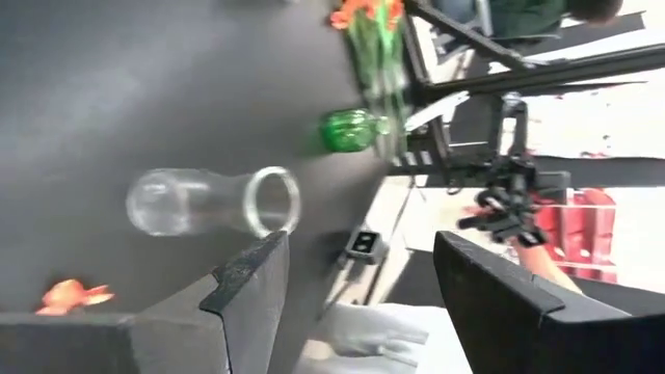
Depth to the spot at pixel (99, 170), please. 26.0 centimetres
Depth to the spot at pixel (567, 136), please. 257.5 centimetres
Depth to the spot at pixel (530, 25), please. 171.4 centimetres
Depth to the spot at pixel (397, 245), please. 273.5 centimetres
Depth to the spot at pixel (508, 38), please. 181.0 centimetres
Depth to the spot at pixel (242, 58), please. 37.2 centimetres
